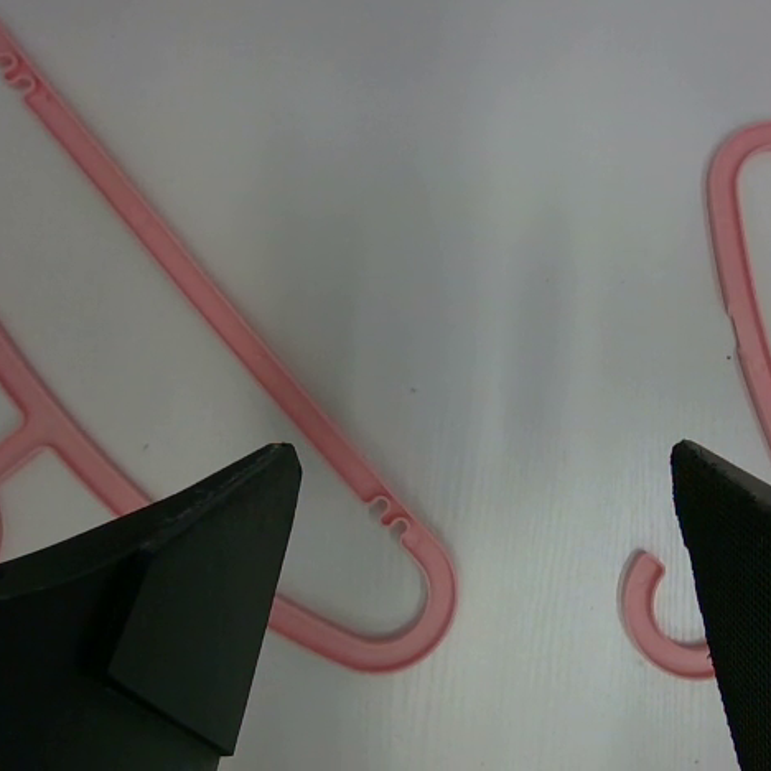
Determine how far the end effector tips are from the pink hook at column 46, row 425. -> The gap between the jaw tips and the pink hook at column 46, row 425 is about 271 mm.
